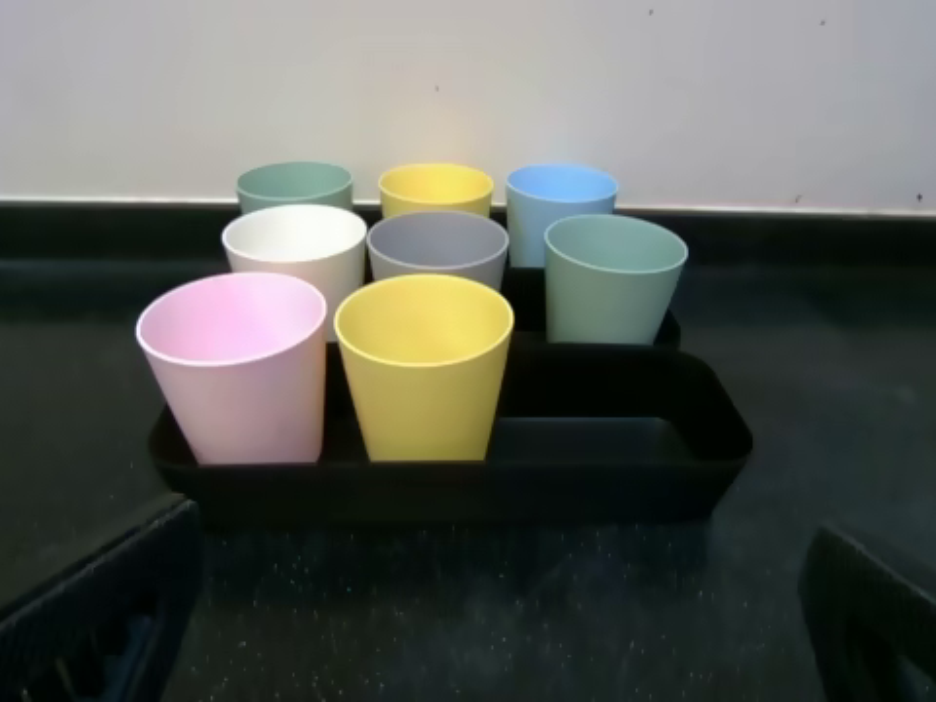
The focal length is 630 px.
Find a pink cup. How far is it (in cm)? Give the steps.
Pixel: (231, 332)
Edges: (232, 273), (232, 463)
Size in the image = 463 - 273 = 190 px
Real size ≈ 8.1 cm
Depth = focal length * real size / size in the image = 630 * 8.1 / 190 = 26.9 cm
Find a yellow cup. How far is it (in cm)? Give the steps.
Pixel: (426, 324)
Edges: (423, 273), (423, 459)
Size in the image = 459 - 273 = 186 px
Real size ≈ 8.3 cm
Depth = focal length * real size / size in the image = 630 * 8.3 / 186 = 28.1 cm
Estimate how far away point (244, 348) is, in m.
0.283
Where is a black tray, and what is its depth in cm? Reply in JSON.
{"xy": [568, 474], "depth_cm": 26.0}
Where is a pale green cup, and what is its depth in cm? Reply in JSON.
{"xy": [628, 244], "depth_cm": 36.2}
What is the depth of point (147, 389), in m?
0.359
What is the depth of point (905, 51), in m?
0.442
